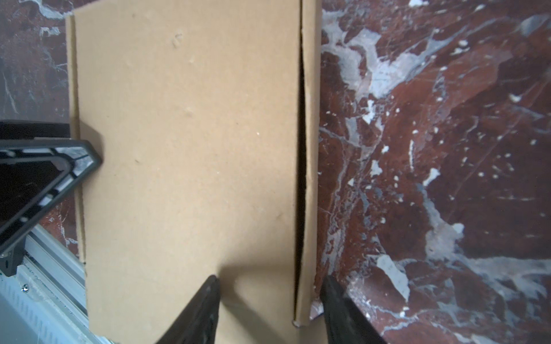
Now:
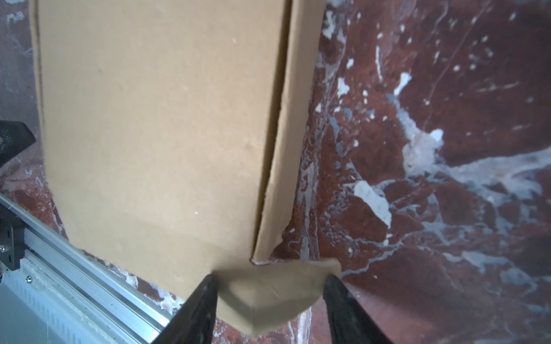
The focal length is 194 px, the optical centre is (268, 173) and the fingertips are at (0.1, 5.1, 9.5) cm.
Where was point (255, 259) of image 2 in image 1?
[298, 322]
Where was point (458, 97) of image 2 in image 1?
[480, 199]
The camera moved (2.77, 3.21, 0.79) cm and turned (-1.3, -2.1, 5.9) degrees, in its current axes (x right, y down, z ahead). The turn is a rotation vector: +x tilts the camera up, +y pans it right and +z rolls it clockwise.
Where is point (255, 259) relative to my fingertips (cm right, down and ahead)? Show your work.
Match in image 1: (298, 322)
Lens distortion: small, but non-square pixels can throw off triangulation
Depth by eye ≈ 8.7 cm
Right of the camera ≈ -0.6 cm
Down from the camera ≈ 3.6 cm
From the fingertips = (right, down, depth) - fingertips = (-0.6, 3.6, 8.7) - (0.1, 5.1, 9.5) = (-0.7, -1.5, -0.8) cm
Is that point where the fingertips would close? maybe
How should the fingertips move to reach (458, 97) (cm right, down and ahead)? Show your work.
Match in image 1: (480, 199)
Lens distortion: small, but non-square pixels can throw off triangulation
Depth by eye ≈ 9.1 cm
Right of the camera ≈ 8.9 cm
Down from the camera ≈ -3.3 cm
From the fingertips = (right, down, depth) - fingertips = (8.9, -3.3, 9.1) - (0.1, 5.1, 9.5) = (8.8, -8.4, -0.4) cm
Is that point where the fingertips would close? no
